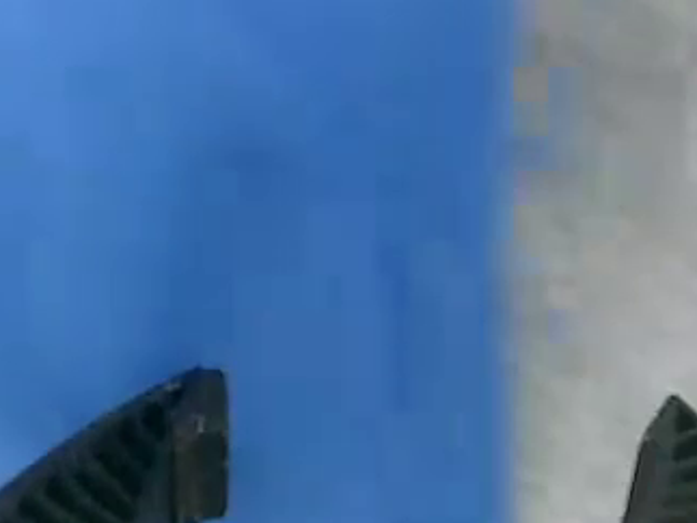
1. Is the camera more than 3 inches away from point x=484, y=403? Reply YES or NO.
YES
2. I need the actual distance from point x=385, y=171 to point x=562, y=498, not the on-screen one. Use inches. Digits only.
2.6
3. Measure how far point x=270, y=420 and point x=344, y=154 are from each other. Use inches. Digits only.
1.6
